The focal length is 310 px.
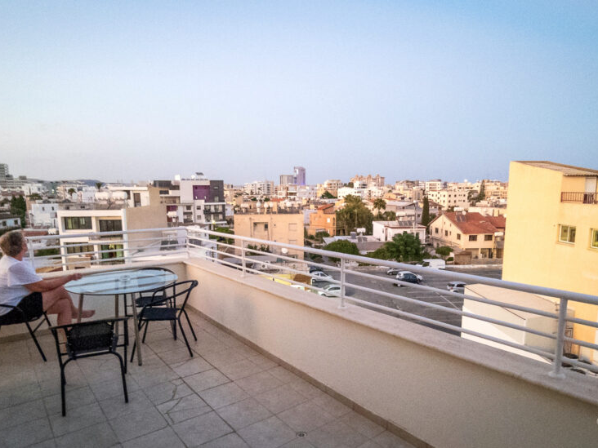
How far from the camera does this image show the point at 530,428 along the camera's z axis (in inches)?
68.8

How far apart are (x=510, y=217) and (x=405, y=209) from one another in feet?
138

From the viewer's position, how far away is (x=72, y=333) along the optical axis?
241 cm

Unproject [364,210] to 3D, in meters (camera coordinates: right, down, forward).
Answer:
(10.65, -2.30, 53.27)

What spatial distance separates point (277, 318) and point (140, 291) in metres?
1.41

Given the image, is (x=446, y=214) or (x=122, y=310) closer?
(x=122, y=310)

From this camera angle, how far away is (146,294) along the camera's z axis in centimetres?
420

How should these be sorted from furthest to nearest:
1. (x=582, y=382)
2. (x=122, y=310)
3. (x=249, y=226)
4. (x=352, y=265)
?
(x=352, y=265)
(x=249, y=226)
(x=122, y=310)
(x=582, y=382)

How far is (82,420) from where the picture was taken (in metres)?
2.35

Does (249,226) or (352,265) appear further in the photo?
(352,265)

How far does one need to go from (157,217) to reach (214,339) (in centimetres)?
2509

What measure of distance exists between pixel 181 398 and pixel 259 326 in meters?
1.11

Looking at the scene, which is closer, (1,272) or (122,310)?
(1,272)

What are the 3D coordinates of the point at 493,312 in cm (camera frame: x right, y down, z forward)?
(638, 295, 1093)

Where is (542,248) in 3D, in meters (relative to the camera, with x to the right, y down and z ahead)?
(10.60, 1.08, 14.70)

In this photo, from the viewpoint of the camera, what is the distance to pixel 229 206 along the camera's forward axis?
62.3m

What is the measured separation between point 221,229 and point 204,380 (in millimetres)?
36518

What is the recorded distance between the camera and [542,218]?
48.0 feet

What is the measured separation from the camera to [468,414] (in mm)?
1992

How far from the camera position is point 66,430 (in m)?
2.24

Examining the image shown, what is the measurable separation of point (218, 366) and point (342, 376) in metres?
1.36

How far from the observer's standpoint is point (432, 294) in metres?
26.3

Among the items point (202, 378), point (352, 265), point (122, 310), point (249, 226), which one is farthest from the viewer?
point (352, 265)
